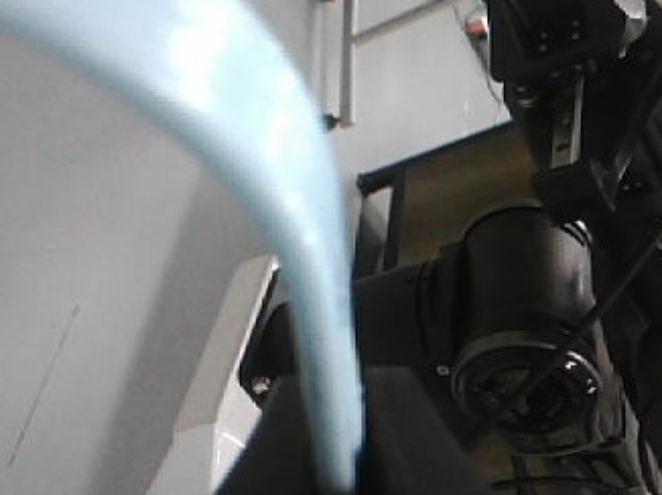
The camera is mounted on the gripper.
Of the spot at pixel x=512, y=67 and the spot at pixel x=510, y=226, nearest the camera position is the spot at pixel x=512, y=67.
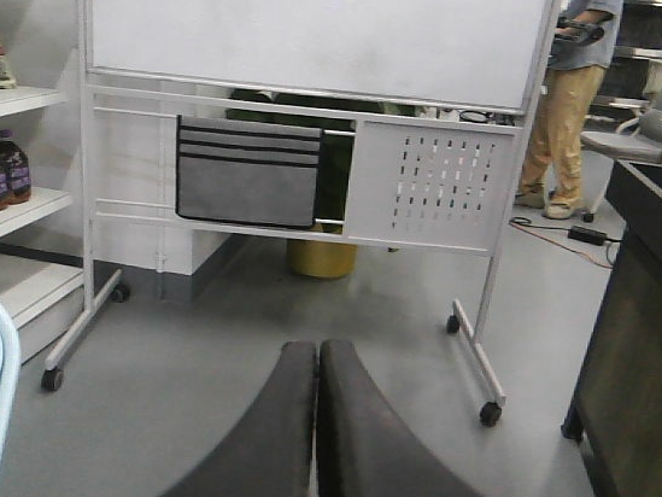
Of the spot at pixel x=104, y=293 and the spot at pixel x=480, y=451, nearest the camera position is the spot at pixel x=480, y=451.
